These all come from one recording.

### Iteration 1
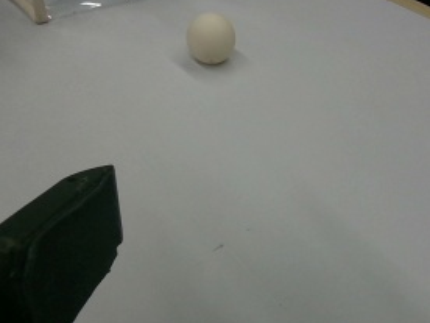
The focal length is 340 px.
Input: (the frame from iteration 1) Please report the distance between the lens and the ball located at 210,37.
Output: 26.2 centimeters

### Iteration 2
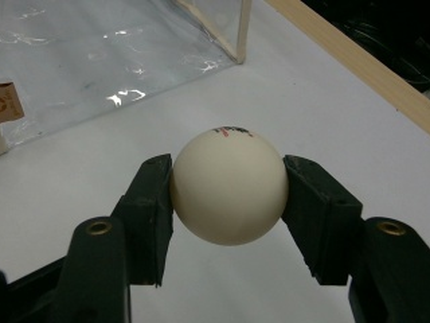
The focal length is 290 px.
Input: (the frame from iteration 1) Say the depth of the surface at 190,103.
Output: 25.0 centimeters

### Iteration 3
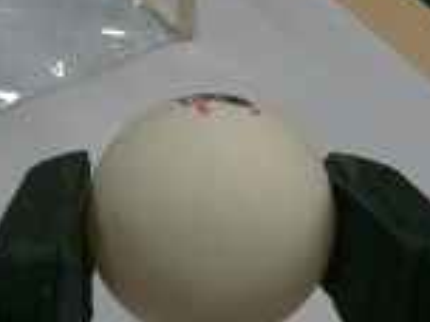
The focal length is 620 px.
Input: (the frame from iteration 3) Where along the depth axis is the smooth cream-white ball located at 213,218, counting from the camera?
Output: 7.2 centimeters

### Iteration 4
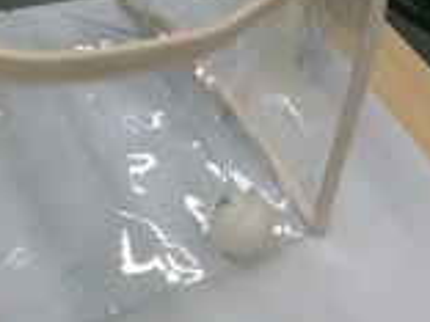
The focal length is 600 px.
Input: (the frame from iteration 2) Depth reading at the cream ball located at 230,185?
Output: 7.2 centimeters
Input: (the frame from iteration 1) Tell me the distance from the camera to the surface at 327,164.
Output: 21.6 centimeters
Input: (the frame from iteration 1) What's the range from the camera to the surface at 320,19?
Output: 35.1 centimeters
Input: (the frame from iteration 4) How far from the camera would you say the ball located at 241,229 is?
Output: 35.4 centimeters
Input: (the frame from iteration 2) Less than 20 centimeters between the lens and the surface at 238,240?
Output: yes
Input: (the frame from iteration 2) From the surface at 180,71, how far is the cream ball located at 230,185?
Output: 24.6 centimeters
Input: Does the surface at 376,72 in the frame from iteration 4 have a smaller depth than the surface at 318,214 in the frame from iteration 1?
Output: no
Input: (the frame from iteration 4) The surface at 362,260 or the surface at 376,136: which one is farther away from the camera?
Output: the surface at 376,136
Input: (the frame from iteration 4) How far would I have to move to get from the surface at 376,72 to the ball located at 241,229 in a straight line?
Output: 24.7 centimeters
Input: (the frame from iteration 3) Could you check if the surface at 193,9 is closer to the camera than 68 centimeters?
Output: yes
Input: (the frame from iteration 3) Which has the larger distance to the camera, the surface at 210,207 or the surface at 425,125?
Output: the surface at 425,125
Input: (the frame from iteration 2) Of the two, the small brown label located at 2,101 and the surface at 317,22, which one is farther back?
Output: the surface at 317,22
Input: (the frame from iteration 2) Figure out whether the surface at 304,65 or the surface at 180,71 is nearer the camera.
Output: the surface at 180,71
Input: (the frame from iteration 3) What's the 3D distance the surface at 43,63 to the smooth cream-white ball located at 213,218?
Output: 27.2 centimeters
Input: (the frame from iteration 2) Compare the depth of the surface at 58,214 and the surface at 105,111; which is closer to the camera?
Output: the surface at 58,214
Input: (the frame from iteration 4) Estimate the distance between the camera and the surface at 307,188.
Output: 41.2 centimeters
